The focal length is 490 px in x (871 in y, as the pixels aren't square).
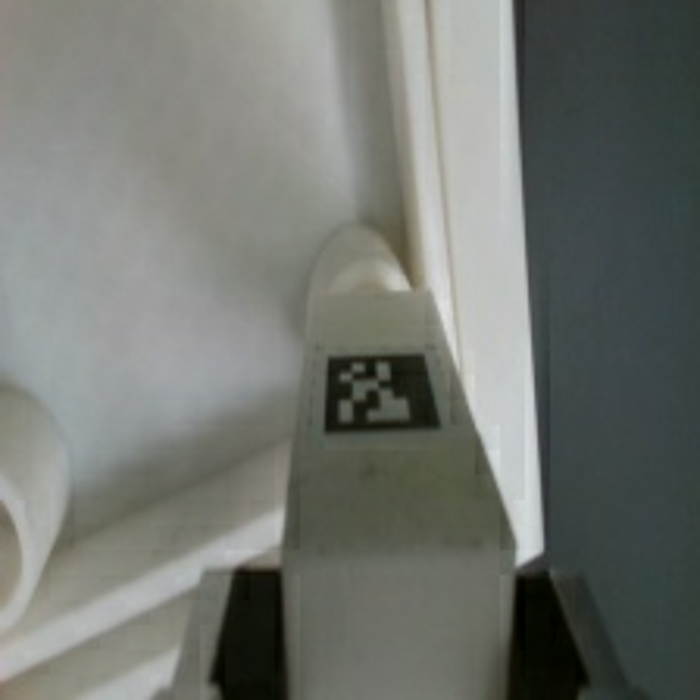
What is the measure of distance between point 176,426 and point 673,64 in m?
0.183

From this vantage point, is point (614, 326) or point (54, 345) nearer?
point (54, 345)

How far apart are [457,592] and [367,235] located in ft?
0.324

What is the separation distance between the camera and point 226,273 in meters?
0.163

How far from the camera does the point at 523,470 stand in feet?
0.507

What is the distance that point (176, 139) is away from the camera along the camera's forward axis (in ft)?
0.503

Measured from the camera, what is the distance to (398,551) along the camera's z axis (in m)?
0.066

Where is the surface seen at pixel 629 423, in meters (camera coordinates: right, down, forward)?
(0.106, 0.017, 0.191)

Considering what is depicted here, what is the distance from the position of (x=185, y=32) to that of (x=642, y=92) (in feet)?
0.488

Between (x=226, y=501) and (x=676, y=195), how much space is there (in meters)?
0.168

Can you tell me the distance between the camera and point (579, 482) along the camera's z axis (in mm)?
194

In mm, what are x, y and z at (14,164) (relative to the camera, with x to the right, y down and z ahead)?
(-103, -31, 149)

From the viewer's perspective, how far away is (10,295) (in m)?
0.156

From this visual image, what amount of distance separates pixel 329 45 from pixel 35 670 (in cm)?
14.5

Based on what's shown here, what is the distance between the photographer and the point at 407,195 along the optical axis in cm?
15.5

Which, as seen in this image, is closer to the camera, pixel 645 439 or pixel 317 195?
pixel 317 195

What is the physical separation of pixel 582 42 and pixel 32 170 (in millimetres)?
175

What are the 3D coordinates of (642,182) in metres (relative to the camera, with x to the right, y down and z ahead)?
(0.101, -0.032, 0.174)

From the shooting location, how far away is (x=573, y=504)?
0.195m

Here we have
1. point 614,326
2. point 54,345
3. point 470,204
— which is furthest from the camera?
point 614,326

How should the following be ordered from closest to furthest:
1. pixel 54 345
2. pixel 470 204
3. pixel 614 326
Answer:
pixel 470 204 → pixel 54 345 → pixel 614 326

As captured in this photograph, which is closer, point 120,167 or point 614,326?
point 120,167

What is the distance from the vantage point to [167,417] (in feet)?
0.556
